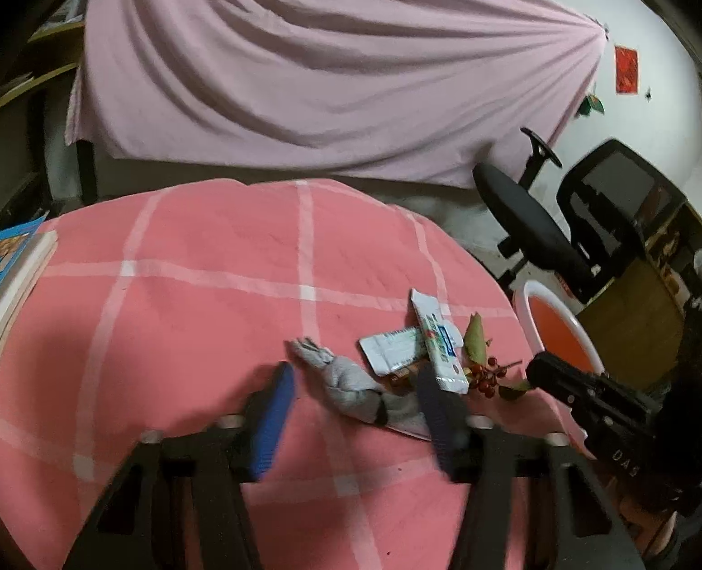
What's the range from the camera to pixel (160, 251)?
The depth is 12.6 centimetres.

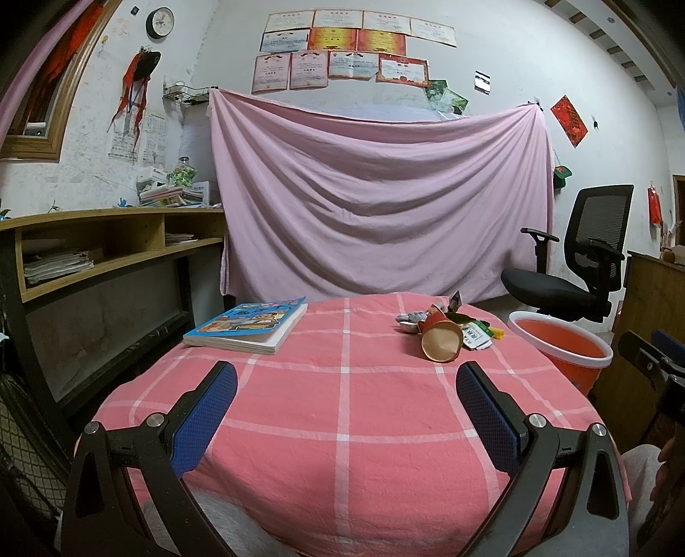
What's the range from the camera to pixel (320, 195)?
The depth is 113.6 centimetres.

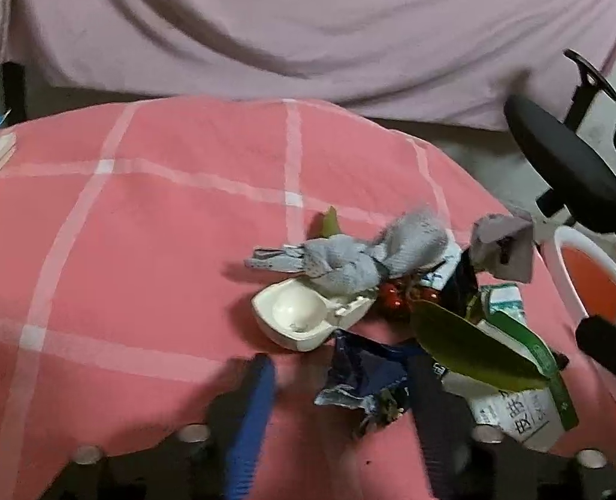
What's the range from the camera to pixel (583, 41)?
The depth is 77.5 centimetres.

